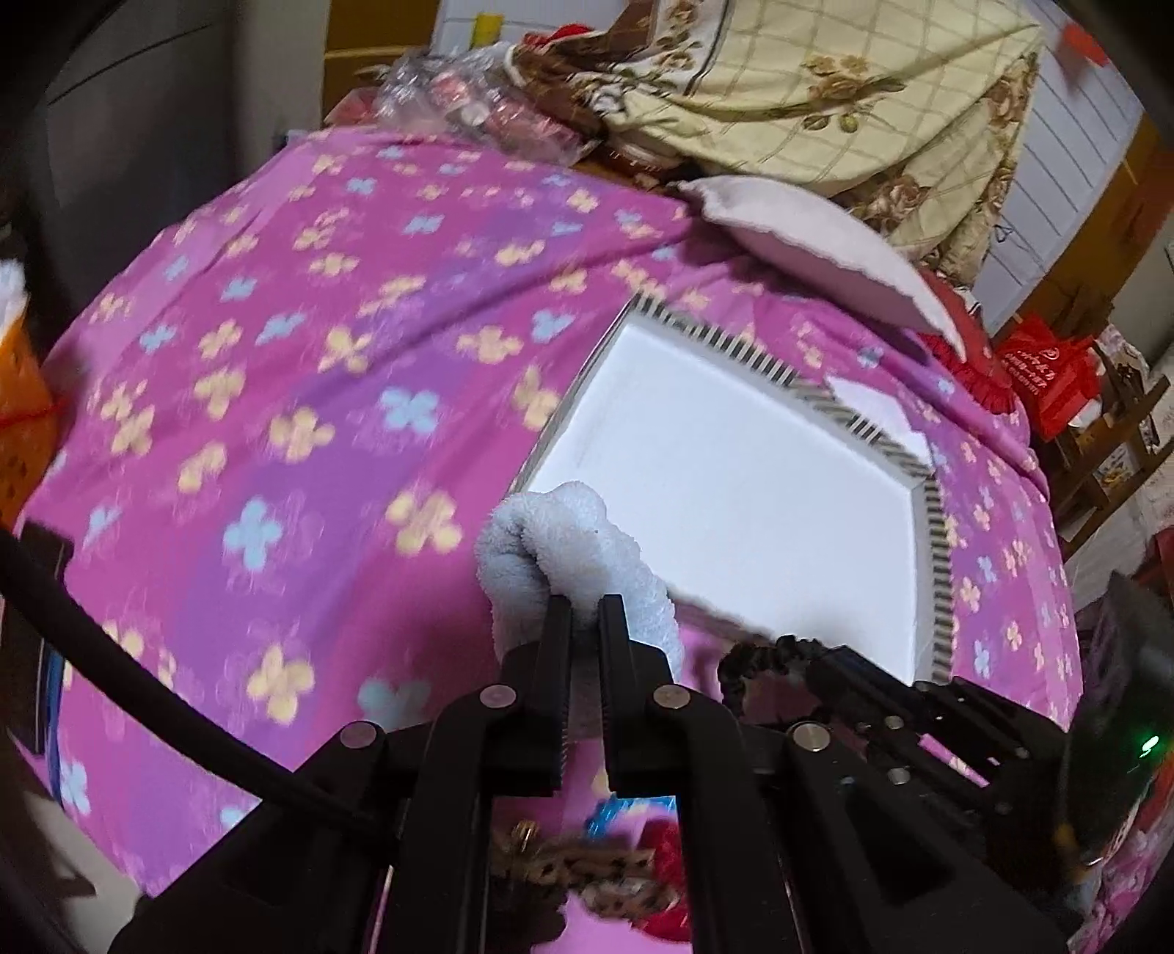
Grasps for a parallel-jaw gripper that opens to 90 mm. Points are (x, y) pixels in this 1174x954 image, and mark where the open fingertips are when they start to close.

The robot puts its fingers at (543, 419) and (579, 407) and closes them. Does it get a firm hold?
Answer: No

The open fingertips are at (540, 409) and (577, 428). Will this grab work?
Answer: Yes

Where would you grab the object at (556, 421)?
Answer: [[542, 404], [580, 422]]

